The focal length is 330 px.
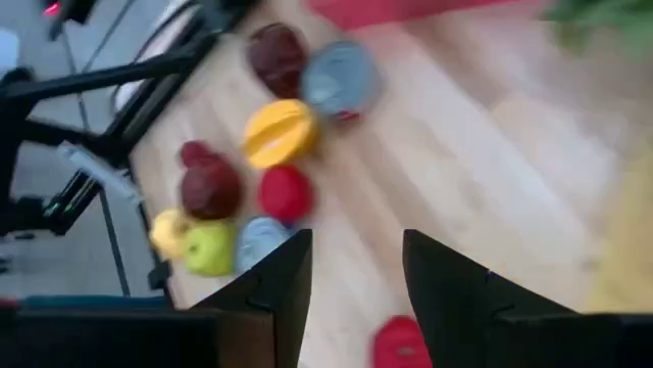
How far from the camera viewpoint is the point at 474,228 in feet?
1.01

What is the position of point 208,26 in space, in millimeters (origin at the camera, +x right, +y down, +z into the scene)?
(-190, -255, 527)

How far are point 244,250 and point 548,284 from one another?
31.9 centimetres

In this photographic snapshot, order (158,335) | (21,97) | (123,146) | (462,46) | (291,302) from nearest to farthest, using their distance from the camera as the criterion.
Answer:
(158,335) → (291,302) → (462,46) → (21,97) → (123,146)

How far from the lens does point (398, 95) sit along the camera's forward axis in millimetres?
365

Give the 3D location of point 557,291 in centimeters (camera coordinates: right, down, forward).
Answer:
(19.0, 8.7, 27.0)

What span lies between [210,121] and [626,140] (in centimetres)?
50.2

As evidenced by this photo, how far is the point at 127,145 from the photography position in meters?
0.63

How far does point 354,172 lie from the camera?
1.249 ft

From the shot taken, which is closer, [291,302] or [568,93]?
[291,302]

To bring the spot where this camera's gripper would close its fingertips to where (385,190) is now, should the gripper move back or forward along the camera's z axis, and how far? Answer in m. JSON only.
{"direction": "forward", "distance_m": 0.249}

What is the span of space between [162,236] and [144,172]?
211 millimetres

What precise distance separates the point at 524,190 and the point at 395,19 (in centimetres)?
23.1

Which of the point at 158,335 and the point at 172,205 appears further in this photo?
the point at 172,205

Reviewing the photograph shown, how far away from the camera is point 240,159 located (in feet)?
1.57

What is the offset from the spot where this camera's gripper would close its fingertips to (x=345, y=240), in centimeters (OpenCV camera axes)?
(1.0, 4.4, 26.7)

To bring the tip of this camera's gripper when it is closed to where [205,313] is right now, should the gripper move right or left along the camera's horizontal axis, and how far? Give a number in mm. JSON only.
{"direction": "left", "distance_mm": 24}

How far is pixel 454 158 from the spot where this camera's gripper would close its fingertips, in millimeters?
249

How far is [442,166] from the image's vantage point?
330 mm

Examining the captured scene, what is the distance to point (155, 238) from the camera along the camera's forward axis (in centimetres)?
45.8

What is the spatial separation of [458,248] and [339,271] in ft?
0.43

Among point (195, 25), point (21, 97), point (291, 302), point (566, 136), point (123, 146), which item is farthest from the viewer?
point (123, 146)

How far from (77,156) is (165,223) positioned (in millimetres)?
256

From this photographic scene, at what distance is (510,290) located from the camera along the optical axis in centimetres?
6.5

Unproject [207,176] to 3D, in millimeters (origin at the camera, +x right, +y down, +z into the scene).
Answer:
(-153, -12, 425)

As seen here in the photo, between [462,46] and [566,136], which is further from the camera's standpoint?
[462,46]

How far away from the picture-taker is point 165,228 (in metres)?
0.45
